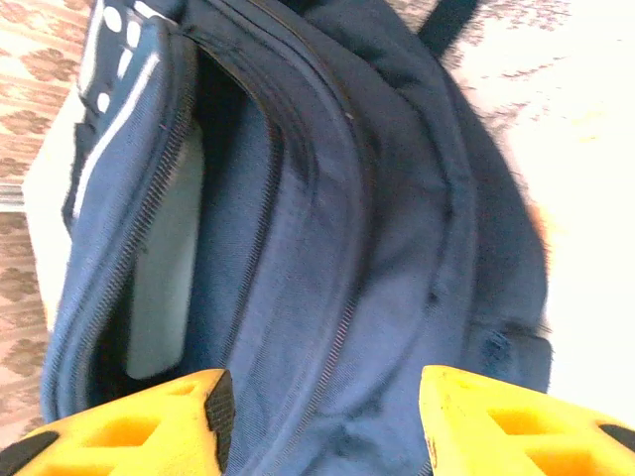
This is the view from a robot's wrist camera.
the strap seen at (x=450, y=15) offset from the fingertips along pointing direction (cm):
17.7
sideways offset of the strap seen at (x=450, y=15) from fingertips (cm):
right: 7.3
Image up/down needed from the gripper axis for the strap seen at (x=450, y=15):
up
